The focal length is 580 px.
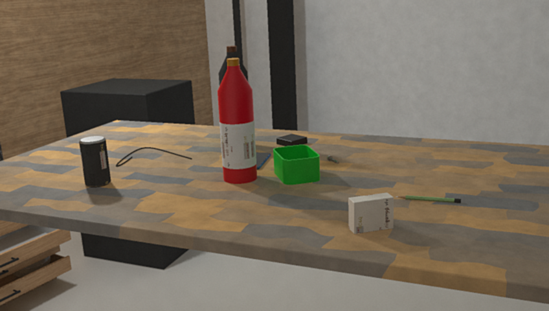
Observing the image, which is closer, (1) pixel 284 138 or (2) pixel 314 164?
(2) pixel 314 164

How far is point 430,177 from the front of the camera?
57.72 inches

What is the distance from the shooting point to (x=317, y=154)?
1.481m

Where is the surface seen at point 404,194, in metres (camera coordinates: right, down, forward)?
(0.304, 0.091, 1.359)

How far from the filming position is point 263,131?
79.22 inches

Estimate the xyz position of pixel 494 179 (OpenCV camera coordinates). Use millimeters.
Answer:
(541, 60, 1431)

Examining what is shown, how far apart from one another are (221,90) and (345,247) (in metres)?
0.542

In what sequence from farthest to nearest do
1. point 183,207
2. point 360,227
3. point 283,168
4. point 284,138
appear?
1. point 284,138
2. point 283,168
3. point 183,207
4. point 360,227

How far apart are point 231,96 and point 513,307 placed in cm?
170.1

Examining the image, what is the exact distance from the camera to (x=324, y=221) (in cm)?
122.8

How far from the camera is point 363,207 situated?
3.762ft

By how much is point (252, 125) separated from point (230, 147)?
0.078 m

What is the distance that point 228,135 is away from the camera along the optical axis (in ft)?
4.764

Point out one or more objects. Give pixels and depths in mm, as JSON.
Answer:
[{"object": "box", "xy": [291, 140], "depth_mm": 1796}, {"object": "bin", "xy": [296, 167], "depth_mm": 1449}, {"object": "pencil", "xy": [430, 199], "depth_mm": 1307}]

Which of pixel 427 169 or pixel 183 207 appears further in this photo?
pixel 427 169

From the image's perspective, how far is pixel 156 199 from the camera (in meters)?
1.401

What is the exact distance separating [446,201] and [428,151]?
0.415 m

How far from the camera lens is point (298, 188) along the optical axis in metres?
1.434
